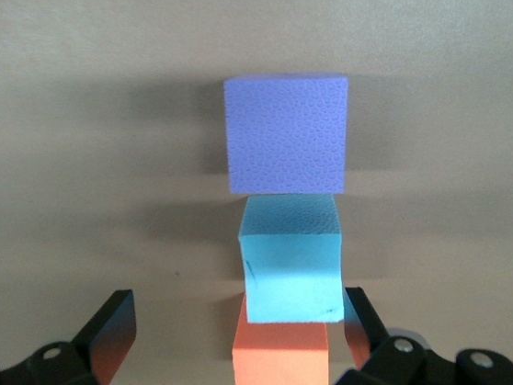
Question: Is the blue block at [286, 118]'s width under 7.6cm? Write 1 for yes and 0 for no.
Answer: 1

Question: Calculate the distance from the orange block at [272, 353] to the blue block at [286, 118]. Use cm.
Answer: 15.0cm.

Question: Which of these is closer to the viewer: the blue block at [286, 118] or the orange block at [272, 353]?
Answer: The blue block.

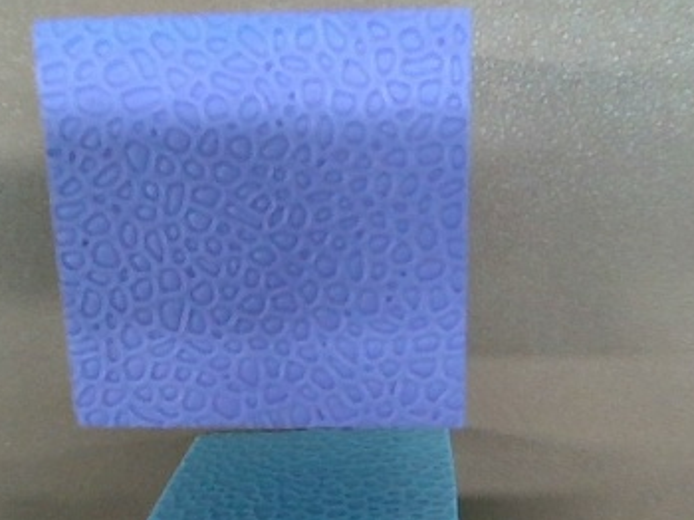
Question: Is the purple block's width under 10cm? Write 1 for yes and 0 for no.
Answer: 1

